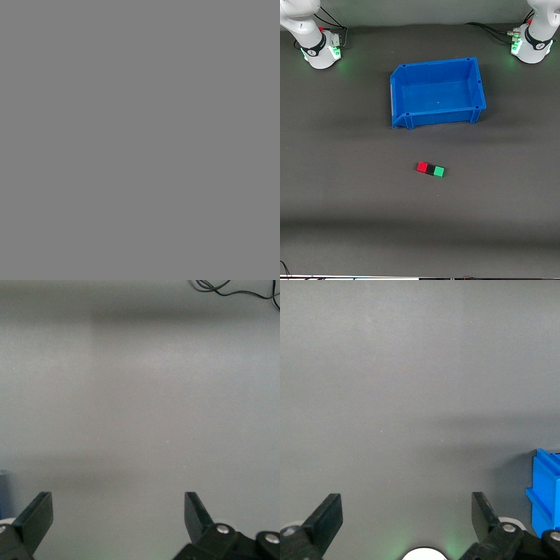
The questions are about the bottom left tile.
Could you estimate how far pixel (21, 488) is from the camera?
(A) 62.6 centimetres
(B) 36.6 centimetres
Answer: (A)
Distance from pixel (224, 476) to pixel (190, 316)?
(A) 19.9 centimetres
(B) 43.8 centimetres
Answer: (B)
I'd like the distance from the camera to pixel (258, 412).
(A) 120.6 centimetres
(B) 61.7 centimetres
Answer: (B)
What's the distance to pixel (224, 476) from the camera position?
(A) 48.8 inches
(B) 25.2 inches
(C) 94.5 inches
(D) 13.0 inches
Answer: (B)
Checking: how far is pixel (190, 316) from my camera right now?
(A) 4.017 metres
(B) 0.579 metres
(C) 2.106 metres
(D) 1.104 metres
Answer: (B)
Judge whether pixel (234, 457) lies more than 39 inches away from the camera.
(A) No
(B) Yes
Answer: (A)
